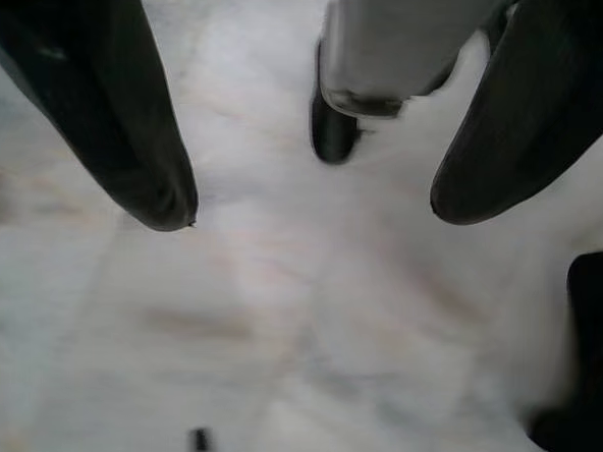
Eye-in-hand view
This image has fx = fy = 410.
(1) What's the distance from my viewpoint to pixel 161,223? [centimeters] No need to be exact.
Solution: 9 centimeters.
(2) What is the distance between the camera and pixel 235,104? [centimeters] No need to be exact.
Solution: 61 centimeters.
(3) Determine the distance from pixel 551,169 to pixel 362,137. [centimeters] No need to be exact.
Solution: 56 centimeters.
(4) Where along the depth axis is pixel 551,169, counting from the camera? [centimeters] No need to be exact.
Solution: 7 centimeters.
(5) From where the camera sits, does pixel 157,218 lie nearer than pixel 344,371?
Solution: Yep.
(6) How far into the scene is pixel 372,387, counting from the camera? [centimeters] No need to be exact.
Solution: 63 centimeters.
(7) Can you tell how far pixel 362,137 is from the camera? [centimeters] No need to be exact.
Solution: 62 centimeters.
(8) How long would a straight line from pixel 235,104 to pixel 161,223 be? [centimeters] No need to be exact.
Solution: 55 centimeters.
